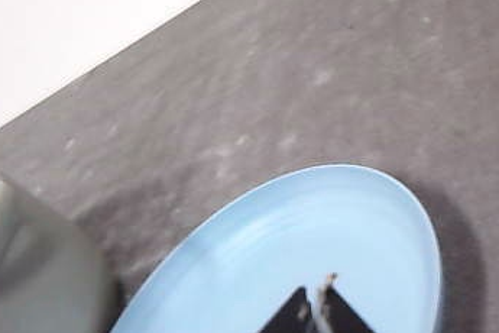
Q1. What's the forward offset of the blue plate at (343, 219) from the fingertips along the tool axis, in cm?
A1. Around 19.2 centimeters forward.

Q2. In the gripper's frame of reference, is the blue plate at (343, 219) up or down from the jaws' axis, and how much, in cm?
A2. It's 7.0 centimeters down.

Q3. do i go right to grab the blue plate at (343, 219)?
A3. yes

